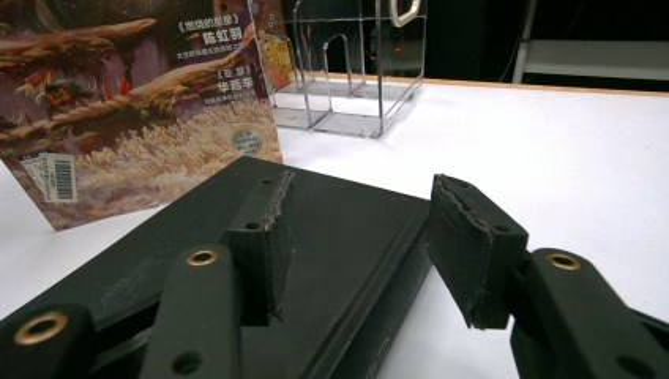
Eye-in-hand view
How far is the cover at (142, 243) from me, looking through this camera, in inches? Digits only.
7.4

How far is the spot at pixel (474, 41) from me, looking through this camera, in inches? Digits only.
57.6

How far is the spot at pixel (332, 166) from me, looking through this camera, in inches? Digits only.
11.8

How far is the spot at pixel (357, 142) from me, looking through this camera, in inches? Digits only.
13.0

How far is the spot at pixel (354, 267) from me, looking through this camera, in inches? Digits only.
6.1

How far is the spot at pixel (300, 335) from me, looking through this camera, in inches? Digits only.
5.1

